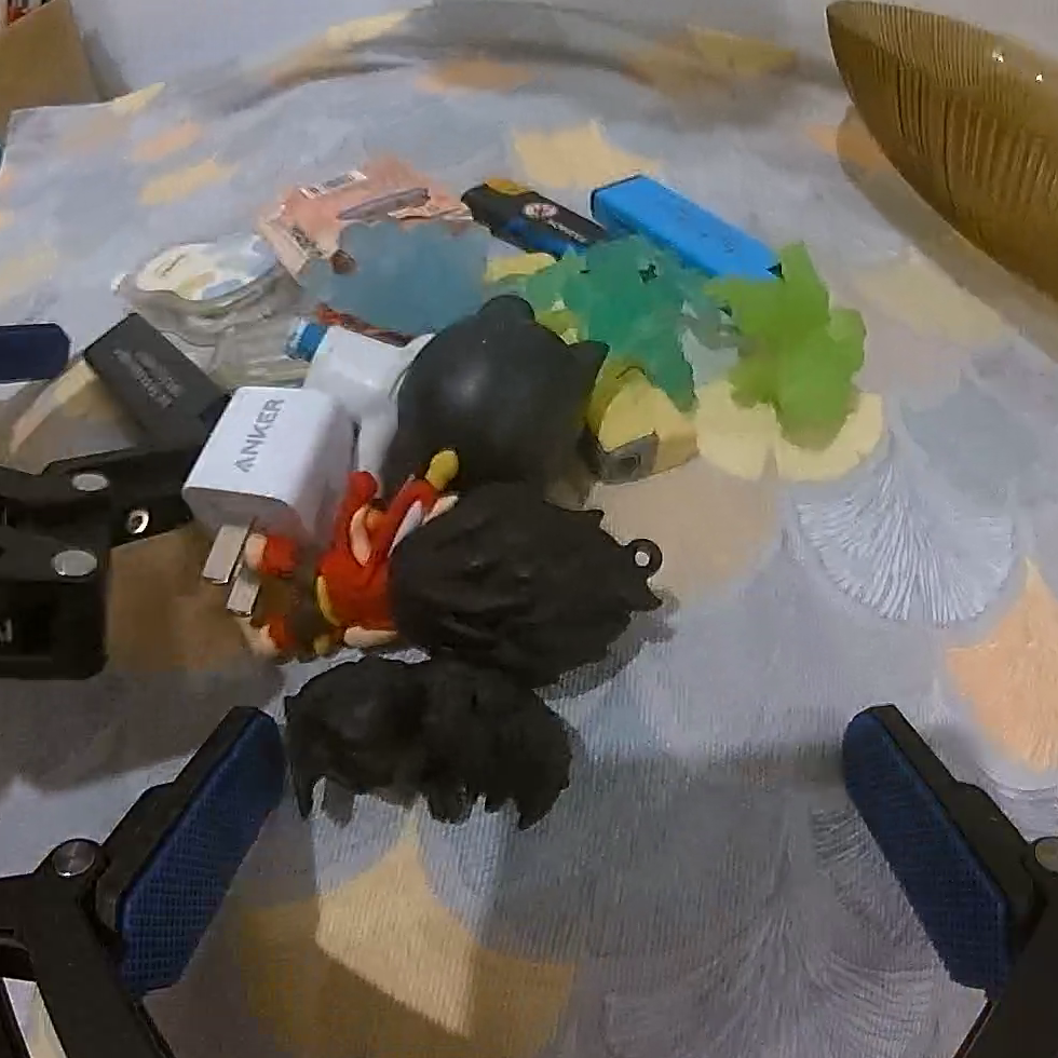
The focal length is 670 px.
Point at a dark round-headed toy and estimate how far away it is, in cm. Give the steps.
Location: (494, 387)
Opposite edges: (401, 379), (581, 432)
Size in pixels = √((581 − 401)² + (432 − 379)²) = 188 px
Actual size ≈ 3.7 cm
Distance from the camera = focal length × actual size ÷ size in pixels = 670 × 3.7 ÷ 188 = 13.2 cm
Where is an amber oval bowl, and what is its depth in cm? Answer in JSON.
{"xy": [1040, 162], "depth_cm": 12.8}
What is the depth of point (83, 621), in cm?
7.9
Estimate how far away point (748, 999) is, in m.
0.084
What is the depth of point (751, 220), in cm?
21.0
